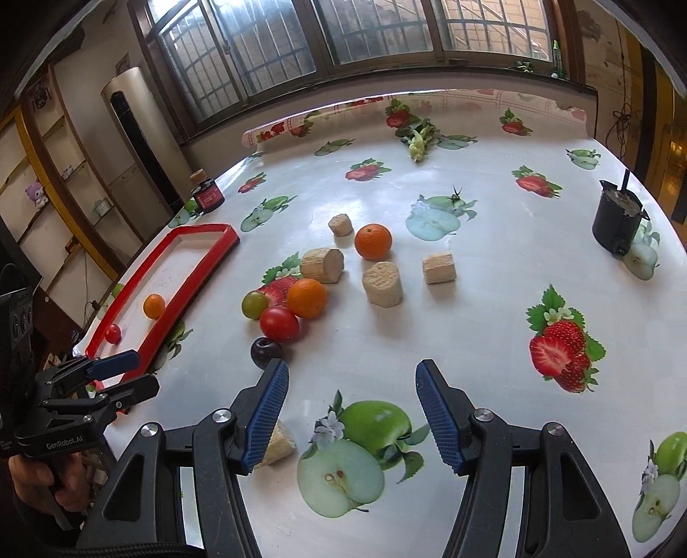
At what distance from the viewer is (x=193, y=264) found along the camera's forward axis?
35.7 centimetres

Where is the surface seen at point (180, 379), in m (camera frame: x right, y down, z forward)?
(-0.179, 0.088, 0.226)

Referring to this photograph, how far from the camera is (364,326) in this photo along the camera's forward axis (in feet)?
0.702

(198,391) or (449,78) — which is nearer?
(198,391)

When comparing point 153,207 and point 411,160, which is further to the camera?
point 153,207

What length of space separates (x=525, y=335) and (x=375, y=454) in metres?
0.139

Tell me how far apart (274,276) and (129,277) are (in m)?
0.382

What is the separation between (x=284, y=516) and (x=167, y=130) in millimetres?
2301

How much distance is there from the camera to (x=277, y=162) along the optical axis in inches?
22.03

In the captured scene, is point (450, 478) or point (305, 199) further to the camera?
point (305, 199)

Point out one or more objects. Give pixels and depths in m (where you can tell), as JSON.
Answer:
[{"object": "beige cork-like block", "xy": [279, 449], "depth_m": 0.146}, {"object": "black pot", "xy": [618, 223]}]

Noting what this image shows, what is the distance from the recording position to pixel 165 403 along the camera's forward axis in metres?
0.210

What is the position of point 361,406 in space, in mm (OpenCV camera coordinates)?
(7, 77, 172)

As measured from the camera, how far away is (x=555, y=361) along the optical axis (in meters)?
0.147

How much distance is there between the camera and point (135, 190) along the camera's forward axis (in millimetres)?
1508

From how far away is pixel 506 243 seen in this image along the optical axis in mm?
228

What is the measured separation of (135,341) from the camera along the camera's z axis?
28.3cm

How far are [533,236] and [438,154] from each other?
0.791 feet
